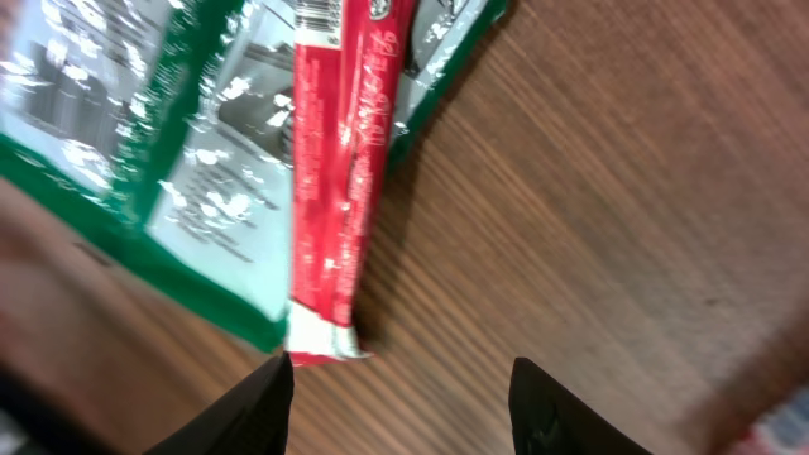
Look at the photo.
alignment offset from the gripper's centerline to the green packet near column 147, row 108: 9 cm to the left, 5 cm up
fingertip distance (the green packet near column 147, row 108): 12 cm
